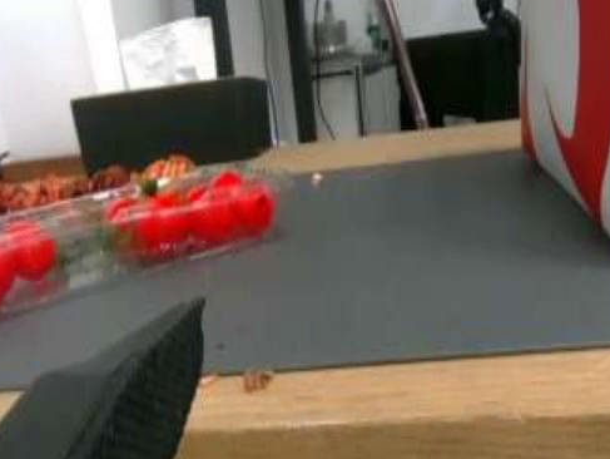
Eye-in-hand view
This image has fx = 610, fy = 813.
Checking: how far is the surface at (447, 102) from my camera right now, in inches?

107.8

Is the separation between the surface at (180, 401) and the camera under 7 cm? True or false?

false

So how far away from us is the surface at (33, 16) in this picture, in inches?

35.8

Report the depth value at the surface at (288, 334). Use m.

0.271

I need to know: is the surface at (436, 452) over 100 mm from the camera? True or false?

true

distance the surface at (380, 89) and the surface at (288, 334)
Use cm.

210.5

